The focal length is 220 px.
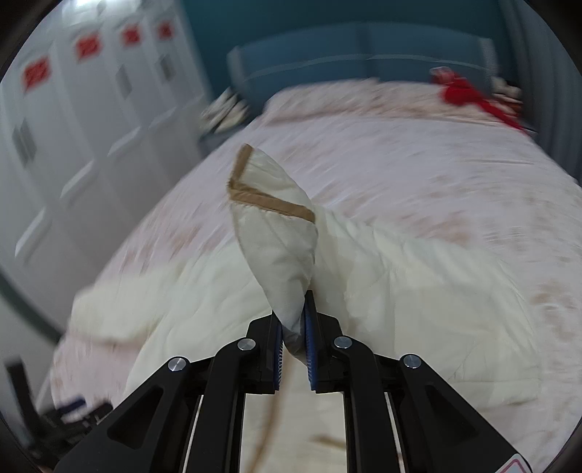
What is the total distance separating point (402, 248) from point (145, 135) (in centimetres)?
159.6

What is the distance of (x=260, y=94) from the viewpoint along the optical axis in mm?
1371

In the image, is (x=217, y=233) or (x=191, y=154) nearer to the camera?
(x=217, y=233)

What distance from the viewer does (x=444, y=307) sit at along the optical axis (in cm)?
25.3

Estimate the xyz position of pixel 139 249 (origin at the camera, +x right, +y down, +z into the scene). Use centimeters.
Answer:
(-43.4, 1.1, 53.5)

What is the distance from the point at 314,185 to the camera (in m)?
0.549

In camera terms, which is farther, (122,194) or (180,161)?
(180,161)

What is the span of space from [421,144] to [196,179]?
0.822 m

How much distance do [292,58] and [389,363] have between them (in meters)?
1.700

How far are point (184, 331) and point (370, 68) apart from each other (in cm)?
163.4

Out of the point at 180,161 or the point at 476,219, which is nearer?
the point at 476,219

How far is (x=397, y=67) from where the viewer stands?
0.995 meters

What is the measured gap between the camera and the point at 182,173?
1.528 meters

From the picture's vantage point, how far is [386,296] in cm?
28.5

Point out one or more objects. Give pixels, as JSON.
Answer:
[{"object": "coat", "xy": [276, 233]}]

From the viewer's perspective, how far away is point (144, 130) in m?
1.128

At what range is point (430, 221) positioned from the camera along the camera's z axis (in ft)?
1.221

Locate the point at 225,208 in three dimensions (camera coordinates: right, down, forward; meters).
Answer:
(-0.172, -0.094, 0.564)
